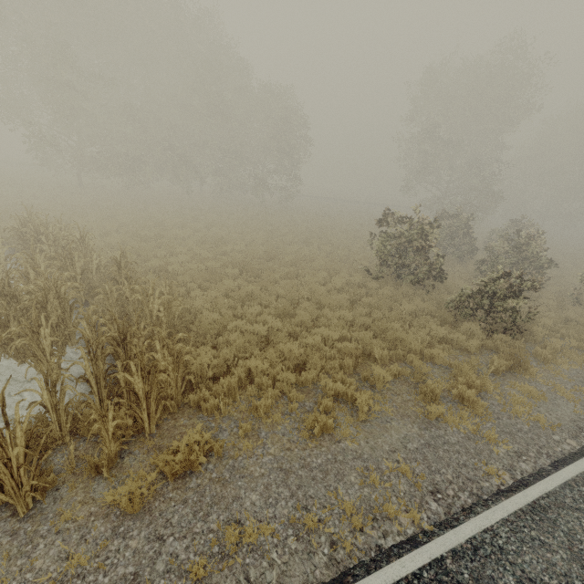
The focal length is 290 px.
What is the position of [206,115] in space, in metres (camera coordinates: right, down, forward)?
(-7.46, -15.43, 25.52)

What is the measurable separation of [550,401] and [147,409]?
375 inches

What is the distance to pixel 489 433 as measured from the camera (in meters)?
6.05

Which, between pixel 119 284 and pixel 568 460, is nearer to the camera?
pixel 568 460

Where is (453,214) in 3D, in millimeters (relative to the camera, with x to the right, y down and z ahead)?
(10704, -5096, 19297)

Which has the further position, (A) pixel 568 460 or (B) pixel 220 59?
(B) pixel 220 59

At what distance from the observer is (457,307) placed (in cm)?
1127

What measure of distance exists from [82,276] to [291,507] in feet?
30.4

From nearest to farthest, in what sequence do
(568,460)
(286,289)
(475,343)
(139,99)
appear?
(568,460) < (475,343) < (286,289) < (139,99)

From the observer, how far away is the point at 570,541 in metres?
4.24

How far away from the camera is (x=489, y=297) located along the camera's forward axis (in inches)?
411

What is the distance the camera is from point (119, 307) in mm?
8750

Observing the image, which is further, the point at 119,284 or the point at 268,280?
the point at 268,280

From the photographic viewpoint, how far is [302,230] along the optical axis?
76.7ft

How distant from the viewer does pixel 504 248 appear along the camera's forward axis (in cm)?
1532

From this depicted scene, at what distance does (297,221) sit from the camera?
2661 centimetres

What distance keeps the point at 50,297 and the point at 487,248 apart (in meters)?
18.9

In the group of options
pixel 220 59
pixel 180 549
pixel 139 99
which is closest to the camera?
pixel 180 549

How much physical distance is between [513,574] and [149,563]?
15.2 feet

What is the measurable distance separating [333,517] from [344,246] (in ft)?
55.0

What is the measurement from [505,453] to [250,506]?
5.06 m

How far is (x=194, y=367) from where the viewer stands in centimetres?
653
